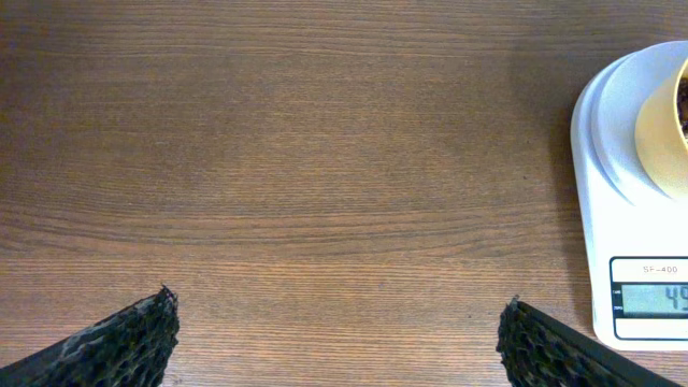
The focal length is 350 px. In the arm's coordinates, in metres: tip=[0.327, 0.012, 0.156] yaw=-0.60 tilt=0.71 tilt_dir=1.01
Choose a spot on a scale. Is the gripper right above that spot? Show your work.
Scale: at (634, 258)
Spot straight below the gripper: (350, 296)
Error right in the image ≈ 0.196 m
Error up in the image ≈ 0.027 m
Image right, in the arm's axes = (cos(yaw), sin(yaw)) = (cos(-0.60), sin(-0.60)) = (0.825, -0.565)
Image up, in the arm's axes = (-sin(yaw), cos(yaw)) = (0.565, 0.825)
Move = error right × image right + error up × image up = 0.196 × (0.825, -0.565) + 0.027 × (0.565, 0.825) = (0.177, -0.088) m
Target = tip + move = (0.327, 0.012) + (0.177, -0.088) = (0.504, -0.076) m
Length of the move = √(0.177² + (-0.088)²) = 0.198 m
Lined up (within 0.02 m)? 0.198 ≥ 0.02, so no
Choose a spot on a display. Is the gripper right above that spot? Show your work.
Display: at (654, 299)
Spot straight below the gripper: (350, 296)
Error right in the image ≈ 0.207 m
Error up in the image ≈ 0.001 m
Image right, in the arm's axes = (cos(yaw), sin(yaw)) = (cos(-0.60), sin(-0.60)) = (0.825, -0.565)
Image up, in the arm's axes = (-sin(yaw), cos(yaw)) = (0.565, 0.825)
Move = error right × image right + error up × image up = 0.207 × (0.825, -0.565) + 0.001 × (0.565, 0.825) = (0.171, -0.116) m
Target = tip + move = (0.327, 0.012) + (0.171, -0.116) = (0.498, -0.104) m
Length of the move = √(0.171² + (-0.116)²) = 0.207 m
Lined up (within 0.02 m)? 0.207 ≥ 0.02, so no
